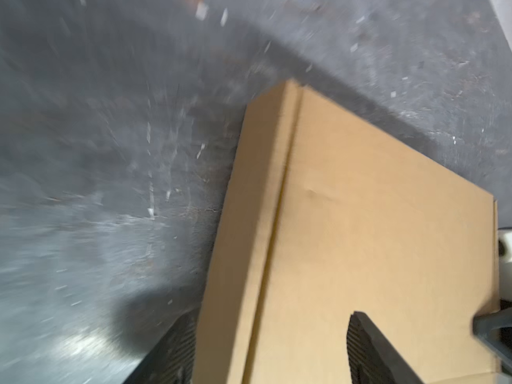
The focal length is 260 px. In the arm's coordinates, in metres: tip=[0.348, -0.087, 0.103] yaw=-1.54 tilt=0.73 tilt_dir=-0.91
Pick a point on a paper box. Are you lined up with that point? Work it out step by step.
Paper box: pixel (364, 222)
Spot straight below the gripper: (191, 260)
Gap right in the image ≈ 0.088 m
Gap up in the image ≈ 0.022 m
Image right, in the arm's axes = (cos(yaw), sin(yaw)) = (cos(-1.54), sin(-1.54)) = (0.031, -1.000)
Image up, in the arm's axes = (-sin(yaw), cos(yaw)) = (1.000, 0.031)
Move = gap right * image right + gap up * image up = 0.088 * (0.031, -1.000) + 0.022 * (1.000, 0.031) = (0.025, -0.087) m
Target = tip + move = (0.348, -0.087) + (0.025, -0.087) = (0.373, -0.174) m
Distance to move = sqrt(0.025^2 + (-0.087)^2) = 0.091 m
Lined up (within 0.02 m)? 0.091 >= 0.02, so no
